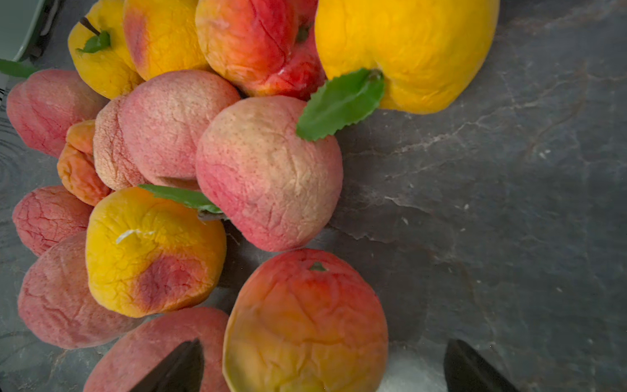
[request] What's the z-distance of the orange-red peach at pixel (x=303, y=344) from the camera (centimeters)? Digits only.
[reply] 9.1
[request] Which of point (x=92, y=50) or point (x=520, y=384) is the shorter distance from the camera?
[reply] point (x=520, y=384)
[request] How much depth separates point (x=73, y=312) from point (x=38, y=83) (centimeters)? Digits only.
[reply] 7.0
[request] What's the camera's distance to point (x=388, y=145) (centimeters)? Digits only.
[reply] 15.0
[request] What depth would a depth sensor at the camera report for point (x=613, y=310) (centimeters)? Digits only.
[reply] 10.0
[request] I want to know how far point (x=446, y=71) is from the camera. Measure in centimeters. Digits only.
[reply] 9.8
